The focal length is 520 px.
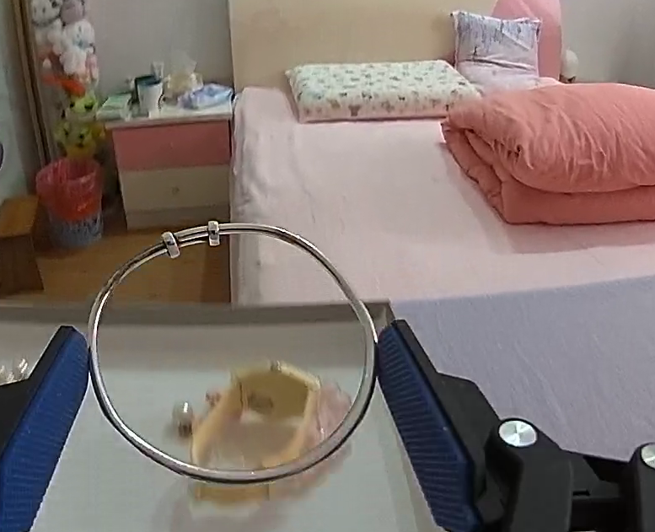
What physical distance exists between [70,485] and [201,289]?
56.06 inches

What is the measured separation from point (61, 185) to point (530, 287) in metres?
1.56

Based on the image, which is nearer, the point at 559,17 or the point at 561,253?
the point at 561,253

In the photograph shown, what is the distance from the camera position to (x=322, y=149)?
1.48 metres

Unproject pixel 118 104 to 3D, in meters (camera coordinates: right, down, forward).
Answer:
(-0.787, -0.611, 1.797)

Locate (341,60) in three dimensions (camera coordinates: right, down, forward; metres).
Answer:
(0.075, -0.819, 1.983)

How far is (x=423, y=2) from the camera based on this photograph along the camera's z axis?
1.92 m

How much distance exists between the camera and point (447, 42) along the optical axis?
2011mm

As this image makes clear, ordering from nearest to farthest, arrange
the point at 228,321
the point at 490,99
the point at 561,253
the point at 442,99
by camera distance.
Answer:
1. the point at 228,321
2. the point at 561,253
3. the point at 490,99
4. the point at 442,99

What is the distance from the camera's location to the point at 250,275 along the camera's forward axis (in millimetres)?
972

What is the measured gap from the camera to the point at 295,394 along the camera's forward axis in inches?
10.41

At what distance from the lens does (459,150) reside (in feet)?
4.66

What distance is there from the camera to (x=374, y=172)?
4.437 feet

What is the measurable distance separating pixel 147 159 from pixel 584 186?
4.796 feet

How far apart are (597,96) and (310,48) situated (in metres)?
1.18

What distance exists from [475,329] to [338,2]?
1.86 metres

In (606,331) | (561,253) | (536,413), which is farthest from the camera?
(561,253)

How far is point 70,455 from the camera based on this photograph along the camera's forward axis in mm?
248

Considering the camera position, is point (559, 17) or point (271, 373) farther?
point (559, 17)

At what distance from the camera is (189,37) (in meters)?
1.91

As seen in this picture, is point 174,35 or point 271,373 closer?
point 271,373

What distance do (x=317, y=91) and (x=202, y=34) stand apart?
63.3 cm

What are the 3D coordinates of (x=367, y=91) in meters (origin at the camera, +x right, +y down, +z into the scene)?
(0.148, -0.580, 1.687)
